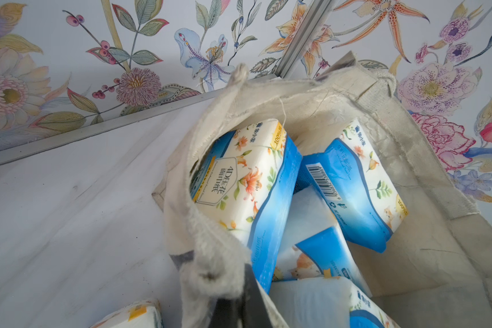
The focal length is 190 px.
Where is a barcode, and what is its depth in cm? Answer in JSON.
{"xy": [316, 169], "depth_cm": 20.2}
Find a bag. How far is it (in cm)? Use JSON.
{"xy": [442, 277], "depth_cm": 21.5}
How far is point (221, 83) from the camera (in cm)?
53.3
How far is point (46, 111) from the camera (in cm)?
30.5
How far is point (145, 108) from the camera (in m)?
0.43
